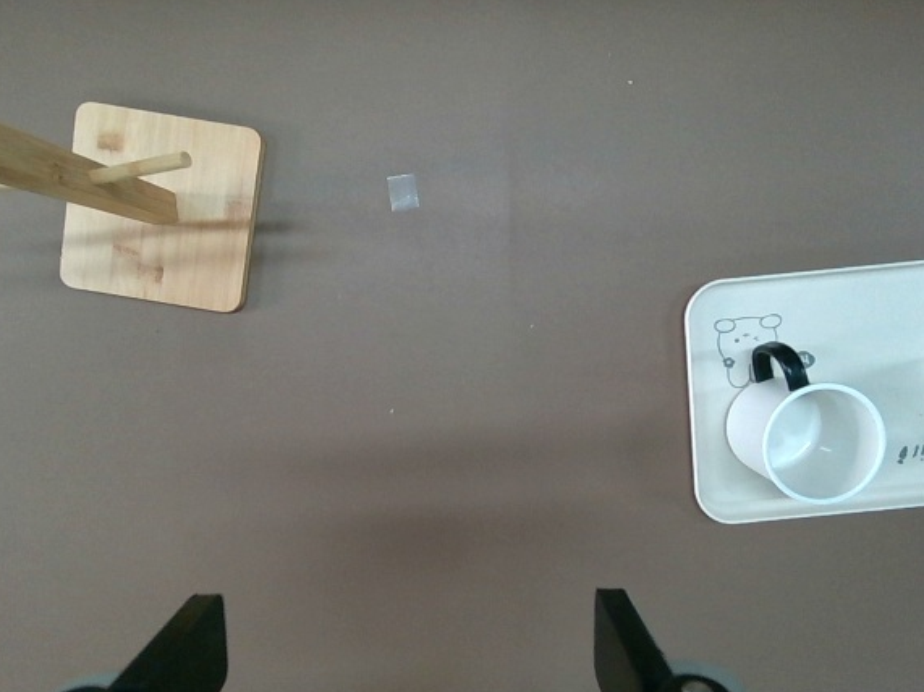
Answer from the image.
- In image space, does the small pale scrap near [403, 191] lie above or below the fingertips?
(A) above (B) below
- A
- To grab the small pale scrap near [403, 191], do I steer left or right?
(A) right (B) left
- B
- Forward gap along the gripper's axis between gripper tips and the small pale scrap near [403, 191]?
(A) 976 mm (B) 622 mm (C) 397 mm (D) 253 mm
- C
